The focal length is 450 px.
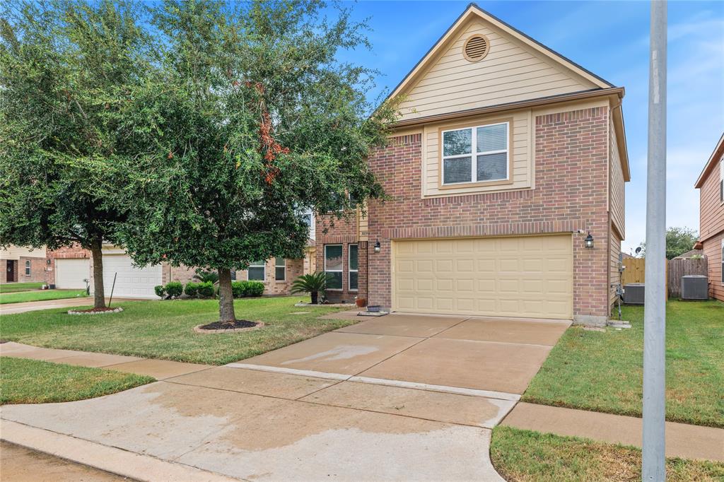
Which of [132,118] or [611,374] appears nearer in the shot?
[611,374]

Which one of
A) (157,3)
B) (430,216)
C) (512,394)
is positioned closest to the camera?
(512,394)

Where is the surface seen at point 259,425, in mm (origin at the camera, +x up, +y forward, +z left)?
(-1775, 4379, 984)

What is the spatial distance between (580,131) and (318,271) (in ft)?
32.6

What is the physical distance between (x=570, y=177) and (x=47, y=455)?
1044 cm

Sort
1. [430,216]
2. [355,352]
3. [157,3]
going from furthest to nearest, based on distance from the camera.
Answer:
[430,216] > [157,3] > [355,352]

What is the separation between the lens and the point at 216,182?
28.6 ft

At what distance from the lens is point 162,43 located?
363 inches

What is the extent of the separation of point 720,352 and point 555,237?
13.4ft

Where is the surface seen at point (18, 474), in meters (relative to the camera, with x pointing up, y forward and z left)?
(-1.85, 3.60, 2.72)

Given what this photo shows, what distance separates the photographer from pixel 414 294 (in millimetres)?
12273

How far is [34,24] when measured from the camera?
10.5m

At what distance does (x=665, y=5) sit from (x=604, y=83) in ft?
26.9

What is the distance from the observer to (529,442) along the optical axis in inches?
149

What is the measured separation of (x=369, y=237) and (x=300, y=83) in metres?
4.70

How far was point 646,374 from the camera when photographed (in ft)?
9.47

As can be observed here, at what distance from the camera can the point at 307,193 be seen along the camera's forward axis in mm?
9516

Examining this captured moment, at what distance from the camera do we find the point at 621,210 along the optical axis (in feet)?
55.3

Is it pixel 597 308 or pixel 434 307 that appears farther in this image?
pixel 434 307

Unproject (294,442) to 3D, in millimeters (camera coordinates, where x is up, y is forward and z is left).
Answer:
(-1753, 3947, 586)

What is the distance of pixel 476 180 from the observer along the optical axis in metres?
11.4

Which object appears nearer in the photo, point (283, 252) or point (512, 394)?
point (512, 394)

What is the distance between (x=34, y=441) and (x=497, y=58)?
11.6 meters
